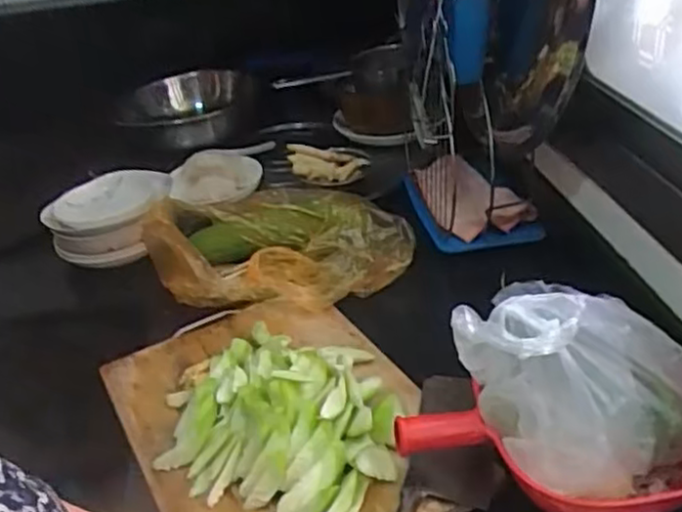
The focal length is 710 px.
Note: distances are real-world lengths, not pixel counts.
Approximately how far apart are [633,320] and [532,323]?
131mm

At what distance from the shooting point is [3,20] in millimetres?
1386

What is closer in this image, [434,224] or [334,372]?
[334,372]

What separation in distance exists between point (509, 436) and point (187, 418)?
0.313 meters

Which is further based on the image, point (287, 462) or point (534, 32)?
point (534, 32)

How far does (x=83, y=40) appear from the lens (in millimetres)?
1402

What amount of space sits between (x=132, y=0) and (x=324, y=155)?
56.3 centimetres

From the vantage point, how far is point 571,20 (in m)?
0.826

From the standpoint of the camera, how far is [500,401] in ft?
1.925

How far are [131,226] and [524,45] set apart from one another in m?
0.559

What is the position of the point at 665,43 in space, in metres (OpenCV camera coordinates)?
(0.321, -0.210, 0.698)

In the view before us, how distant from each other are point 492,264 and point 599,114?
0.773 feet

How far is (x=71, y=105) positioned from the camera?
52.59 inches

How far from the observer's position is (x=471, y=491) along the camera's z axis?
63.2cm

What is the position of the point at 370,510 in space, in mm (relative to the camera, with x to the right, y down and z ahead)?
(26, 225, 625)

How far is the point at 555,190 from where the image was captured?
0.995 metres

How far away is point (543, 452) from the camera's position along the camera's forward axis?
565 millimetres

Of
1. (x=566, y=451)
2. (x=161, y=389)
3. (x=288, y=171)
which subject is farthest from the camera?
(x=288, y=171)

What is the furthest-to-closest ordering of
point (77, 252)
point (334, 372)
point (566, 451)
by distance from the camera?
1. point (77, 252)
2. point (334, 372)
3. point (566, 451)

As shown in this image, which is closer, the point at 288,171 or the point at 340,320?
the point at 340,320

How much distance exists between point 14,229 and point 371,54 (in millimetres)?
777

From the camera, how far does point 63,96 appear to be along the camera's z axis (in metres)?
1.350

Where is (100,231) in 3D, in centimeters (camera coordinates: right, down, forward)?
(-33.0, -3.4, 96.7)
